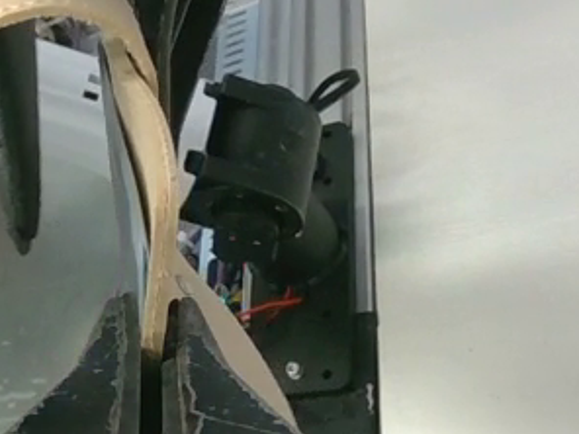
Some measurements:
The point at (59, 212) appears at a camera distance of 703 mm.
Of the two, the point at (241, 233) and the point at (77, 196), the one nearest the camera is the point at (241, 233).
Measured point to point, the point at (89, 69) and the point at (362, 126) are 233 mm apart.
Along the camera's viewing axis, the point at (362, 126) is 614 mm out.
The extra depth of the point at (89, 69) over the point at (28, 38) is 264 mm.
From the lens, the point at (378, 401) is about 511 mm away.
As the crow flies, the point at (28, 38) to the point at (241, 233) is 298 mm.
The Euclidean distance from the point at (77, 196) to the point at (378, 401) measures 326 mm.
